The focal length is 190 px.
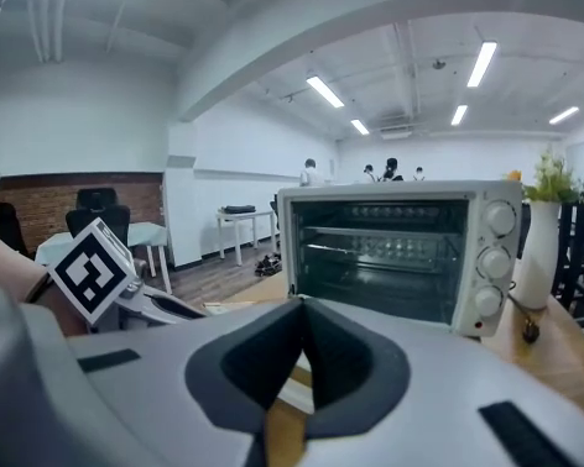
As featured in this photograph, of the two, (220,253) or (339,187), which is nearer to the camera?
(339,187)

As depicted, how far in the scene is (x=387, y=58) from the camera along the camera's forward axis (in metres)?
2.21

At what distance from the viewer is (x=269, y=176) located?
12.774ft

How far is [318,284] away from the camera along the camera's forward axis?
45.3 centimetres

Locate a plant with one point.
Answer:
(543, 248)

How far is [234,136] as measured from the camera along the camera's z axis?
9.984 ft

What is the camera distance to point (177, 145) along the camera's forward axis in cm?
212.7

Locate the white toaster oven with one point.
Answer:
(403, 248)

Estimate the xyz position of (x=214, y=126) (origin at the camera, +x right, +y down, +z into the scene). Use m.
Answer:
(-1.335, -1.753, 2.721)

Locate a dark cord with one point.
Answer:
(527, 328)

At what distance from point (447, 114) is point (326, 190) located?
6.40 meters

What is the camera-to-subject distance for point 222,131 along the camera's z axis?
2.84 meters

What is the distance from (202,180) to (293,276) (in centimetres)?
294.8

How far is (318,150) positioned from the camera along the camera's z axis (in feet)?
16.95

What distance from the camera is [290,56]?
42.56 inches

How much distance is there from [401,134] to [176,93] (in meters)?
5.69

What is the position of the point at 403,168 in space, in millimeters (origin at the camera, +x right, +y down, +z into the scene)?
(3393, -1909, 4845)

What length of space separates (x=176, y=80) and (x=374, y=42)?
123.74 inches

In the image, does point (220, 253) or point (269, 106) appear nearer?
point (220, 253)
